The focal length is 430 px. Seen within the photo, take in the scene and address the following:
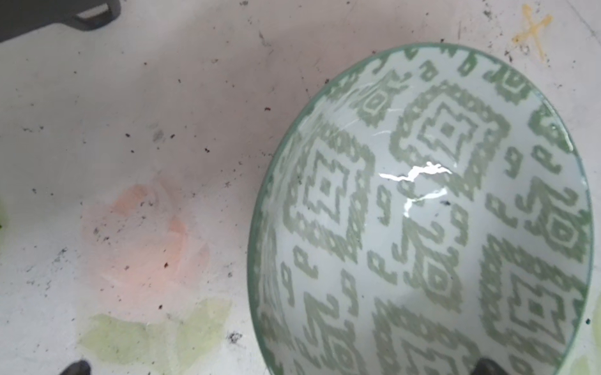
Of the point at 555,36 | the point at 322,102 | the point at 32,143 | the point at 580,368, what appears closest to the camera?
the point at 322,102

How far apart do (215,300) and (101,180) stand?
6.0 centimetres

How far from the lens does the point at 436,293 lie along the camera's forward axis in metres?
0.181

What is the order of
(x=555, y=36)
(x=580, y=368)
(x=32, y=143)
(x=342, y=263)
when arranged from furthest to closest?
(x=580, y=368)
(x=555, y=36)
(x=342, y=263)
(x=32, y=143)

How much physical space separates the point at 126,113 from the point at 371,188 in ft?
0.320

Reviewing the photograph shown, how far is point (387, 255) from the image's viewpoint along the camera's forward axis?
0.181m

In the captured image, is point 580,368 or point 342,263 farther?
point 580,368

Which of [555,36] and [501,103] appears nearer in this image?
[501,103]

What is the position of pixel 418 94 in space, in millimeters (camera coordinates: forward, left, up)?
(150, -41, 31)

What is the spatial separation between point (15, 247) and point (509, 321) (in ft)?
0.578

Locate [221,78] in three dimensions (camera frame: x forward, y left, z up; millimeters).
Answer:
(162, 31, 40)

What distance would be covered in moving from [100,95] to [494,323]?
0.164 m

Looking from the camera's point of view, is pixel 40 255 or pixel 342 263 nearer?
pixel 40 255

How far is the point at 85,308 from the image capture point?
15.5 cm

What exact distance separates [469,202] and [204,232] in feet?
0.348

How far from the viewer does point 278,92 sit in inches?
6.69

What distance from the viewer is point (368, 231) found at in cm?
17.8

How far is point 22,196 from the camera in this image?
145 mm

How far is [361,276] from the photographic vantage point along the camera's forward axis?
0.177 metres

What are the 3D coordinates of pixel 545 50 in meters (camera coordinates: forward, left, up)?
(0.210, -0.119, 0.064)

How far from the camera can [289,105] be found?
0.172 m

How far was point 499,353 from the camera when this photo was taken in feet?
0.529

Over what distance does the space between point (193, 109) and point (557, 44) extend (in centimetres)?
18.0
